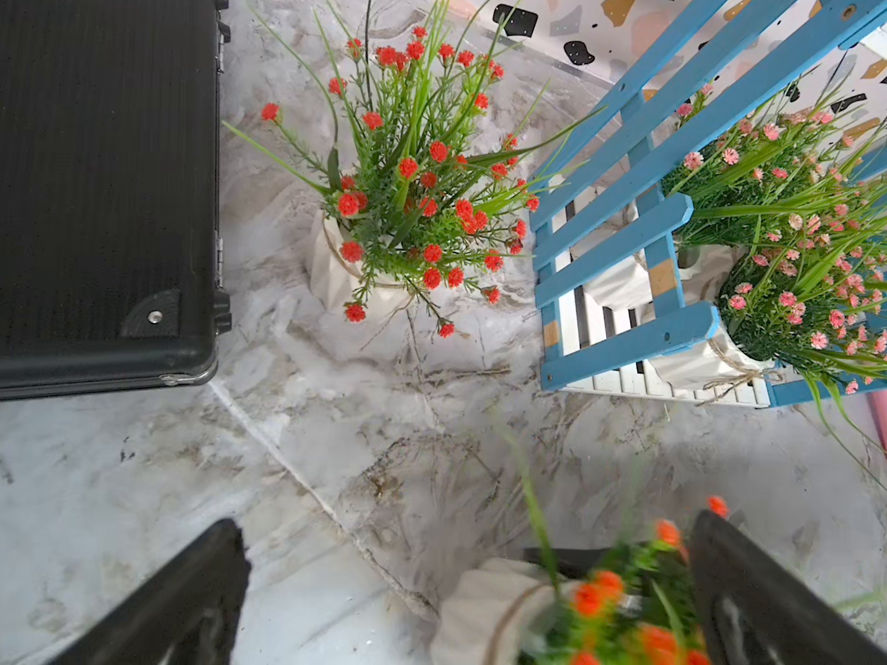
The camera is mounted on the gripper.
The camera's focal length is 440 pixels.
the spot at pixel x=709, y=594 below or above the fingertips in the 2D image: Below.
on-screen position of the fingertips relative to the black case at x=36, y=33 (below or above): Below.
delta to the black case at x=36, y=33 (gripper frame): Left by 24.2cm, then up by 9.6cm, then forward by 22.0cm.
